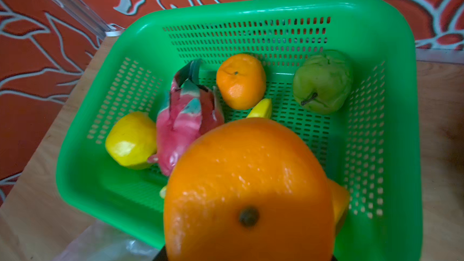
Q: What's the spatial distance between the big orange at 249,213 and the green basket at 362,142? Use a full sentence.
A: The estimated distance from the green basket at 362,142 to the big orange at 249,213 is 7 in.
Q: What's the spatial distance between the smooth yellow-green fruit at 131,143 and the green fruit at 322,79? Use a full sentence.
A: The estimated distance from the green fruit at 322,79 to the smooth yellow-green fruit at 131,143 is 10 in.
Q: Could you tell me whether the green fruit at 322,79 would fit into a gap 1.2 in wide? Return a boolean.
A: false
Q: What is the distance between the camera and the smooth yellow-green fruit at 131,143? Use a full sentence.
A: From the lens, the smooth yellow-green fruit at 131,143 is about 9 in away.
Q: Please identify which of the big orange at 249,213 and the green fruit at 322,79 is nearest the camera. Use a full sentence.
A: Between the big orange at 249,213 and the green fruit at 322,79, the one closer to the camera is the big orange.
